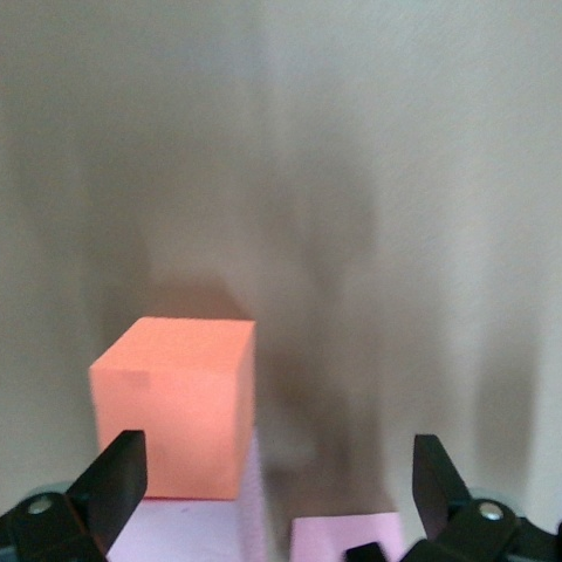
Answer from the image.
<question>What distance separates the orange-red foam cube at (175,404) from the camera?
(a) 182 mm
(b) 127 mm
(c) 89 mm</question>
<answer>(a) 182 mm</answer>
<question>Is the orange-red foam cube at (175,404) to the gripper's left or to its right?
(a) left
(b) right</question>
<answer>(a) left</answer>
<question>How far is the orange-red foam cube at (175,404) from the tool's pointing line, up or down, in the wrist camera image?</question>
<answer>13 mm up.</answer>
